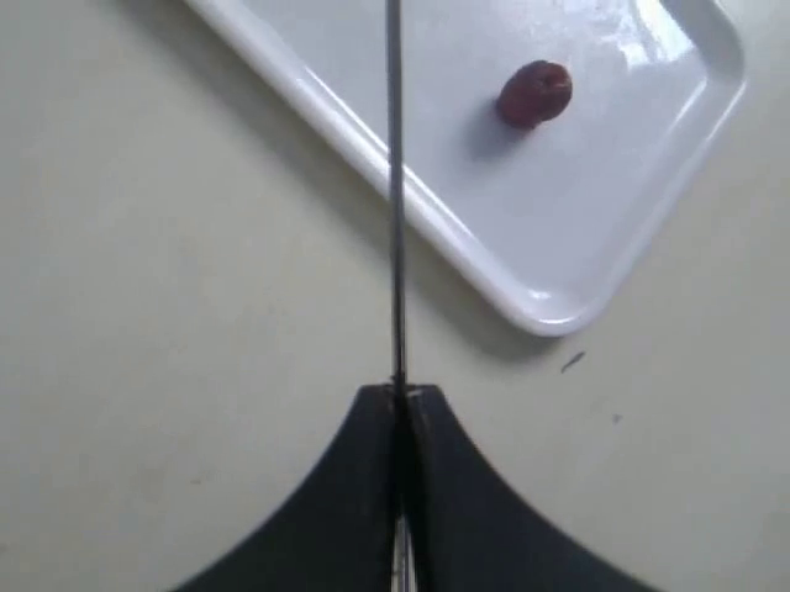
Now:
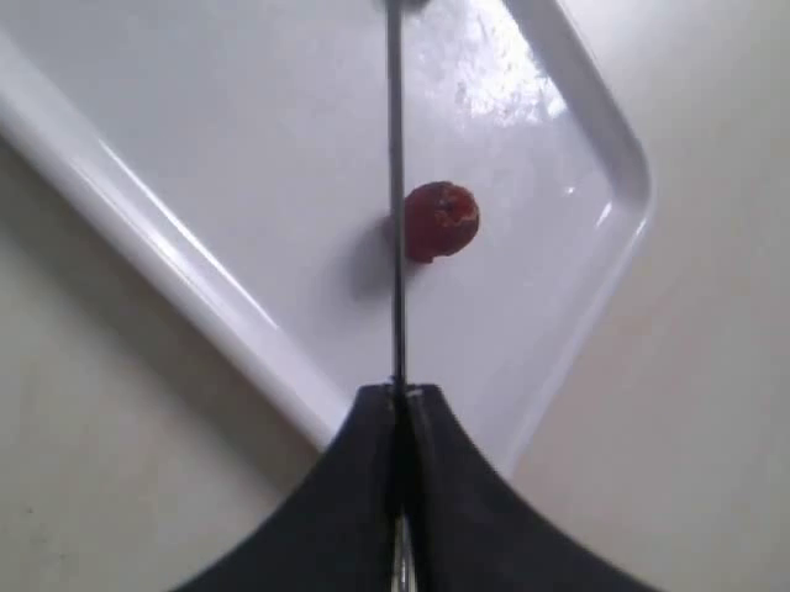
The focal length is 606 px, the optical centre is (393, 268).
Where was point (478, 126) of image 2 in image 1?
[572, 20]
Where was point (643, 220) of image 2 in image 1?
[737, 91]
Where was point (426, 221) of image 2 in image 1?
[526, 92]
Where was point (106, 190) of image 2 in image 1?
[301, 81]
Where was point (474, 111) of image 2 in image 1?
[568, 10]
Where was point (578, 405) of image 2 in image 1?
[677, 254]
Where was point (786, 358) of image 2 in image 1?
out of view
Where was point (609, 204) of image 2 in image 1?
[703, 80]
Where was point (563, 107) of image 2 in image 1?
[653, 3]
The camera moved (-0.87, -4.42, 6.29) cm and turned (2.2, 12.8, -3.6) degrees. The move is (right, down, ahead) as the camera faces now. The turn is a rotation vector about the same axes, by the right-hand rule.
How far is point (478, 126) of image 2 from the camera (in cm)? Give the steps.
Match in image 1: (572, 20)
Lens distortion: small
Without the rotation = (572, 20) rotated by (-2.2, -12.8, 3.6) degrees = (444, 63)
Disparity in y = 63 - 126 = -63 px
Pixels from centre = 63 - 268 = -205 px
Depth = (focal length × move down - pixels from centre × move ahead) / disparity = (606 × (-4.42) - (-205) × 6.29) / (-63) = (-2678.52 - (-1289.45)) / (-63) = -1389.07 / (-63) = 22.0 cm
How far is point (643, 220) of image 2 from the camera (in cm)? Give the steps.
Match in image 1: (737, 91)
Lens distortion: small
Without the rotation = (737, 91) rotated by (-2.2, -12.8, 3.6) degrees = (582, 147)
Disparity in y = 147 - 220 = -73 px
Pixels from centre = 147 - 268 = -121 px
Depth = (focal length × move down - pixels from centre × move ahead) / disparity = (606 × (-4.42) - (-121) × 6.29) / (-73) = (-2678.52 - (-761.09)) / (-73) = -1917.43 / (-73) = 26.3 cm
